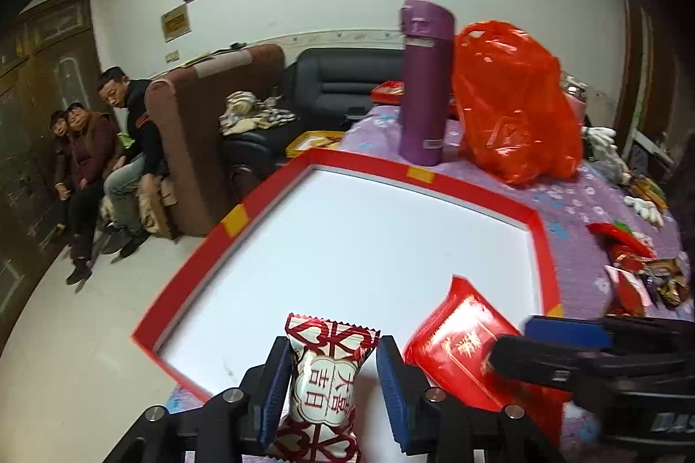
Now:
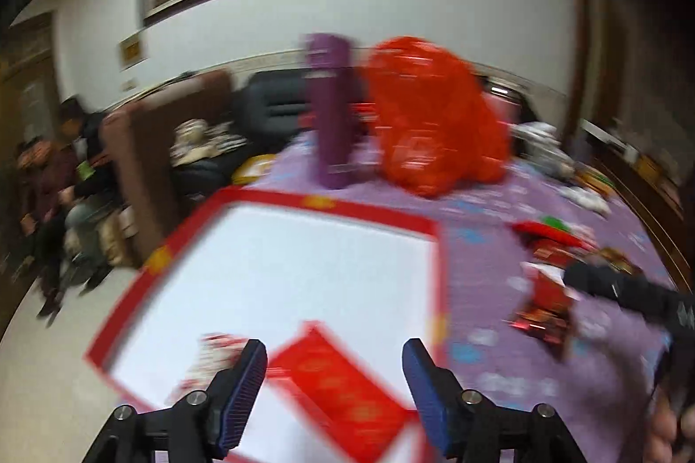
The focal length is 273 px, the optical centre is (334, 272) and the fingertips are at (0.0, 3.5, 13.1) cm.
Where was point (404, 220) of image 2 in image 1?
[506, 205]
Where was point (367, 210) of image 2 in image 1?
[470, 190]
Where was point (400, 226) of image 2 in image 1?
[501, 211]
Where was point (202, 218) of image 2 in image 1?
[284, 181]
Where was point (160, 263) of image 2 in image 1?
[238, 225]
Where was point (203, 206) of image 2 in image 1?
[284, 166]
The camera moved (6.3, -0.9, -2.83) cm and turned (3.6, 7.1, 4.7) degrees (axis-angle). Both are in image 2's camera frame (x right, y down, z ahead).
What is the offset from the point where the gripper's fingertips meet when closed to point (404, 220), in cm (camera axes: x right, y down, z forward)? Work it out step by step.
Match in image 1: (506, 205)
Lens distortion: too large to triangulate
Depth ≈ 28.3 cm
Right of the camera ≈ 7.6 cm
Down from the camera ≈ -5.6 cm
Offset = (right, down, depth) − fingertips = (7.6, -5.6, 28.3) − (0.0, 3.5, 13.1) = (7.6, -9.1, 15.2) cm
Between the fingers? no
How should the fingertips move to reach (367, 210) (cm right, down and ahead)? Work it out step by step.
Match in image 1: (470, 190)
Lens distortion: too large to triangulate
Depth ≈ 28.9 cm
Right of the camera ≈ 3.7 cm
Down from the camera ≈ -6.8 cm
Offset = (right, down, depth) − fingertips = (3.7, -6.8, 28.9) − (0.0, 3.5, 13.1) = (3.7, -10.3, 15.8) cm
Between the fingers? no
